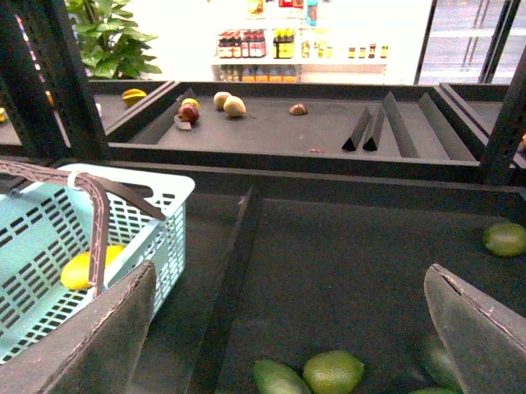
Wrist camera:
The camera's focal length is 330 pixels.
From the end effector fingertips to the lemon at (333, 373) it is 393 millimetres.
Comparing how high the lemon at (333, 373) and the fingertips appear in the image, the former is lower.
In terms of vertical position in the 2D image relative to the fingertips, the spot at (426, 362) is further down.
